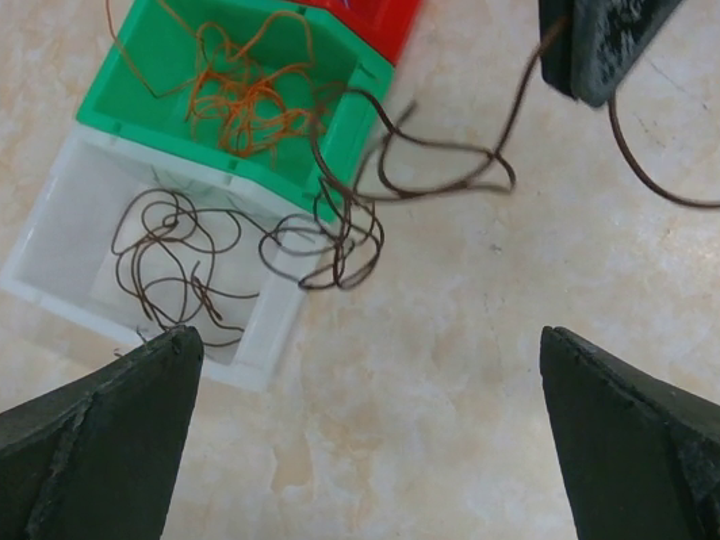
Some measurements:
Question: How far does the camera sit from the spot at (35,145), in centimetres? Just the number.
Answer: 49.2

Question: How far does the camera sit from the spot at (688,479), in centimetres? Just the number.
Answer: 7.9

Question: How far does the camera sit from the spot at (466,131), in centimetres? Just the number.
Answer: 42.0

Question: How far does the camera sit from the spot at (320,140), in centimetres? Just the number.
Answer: 43.1

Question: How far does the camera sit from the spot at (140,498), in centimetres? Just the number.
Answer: 11.1

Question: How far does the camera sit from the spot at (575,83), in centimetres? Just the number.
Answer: 13.0

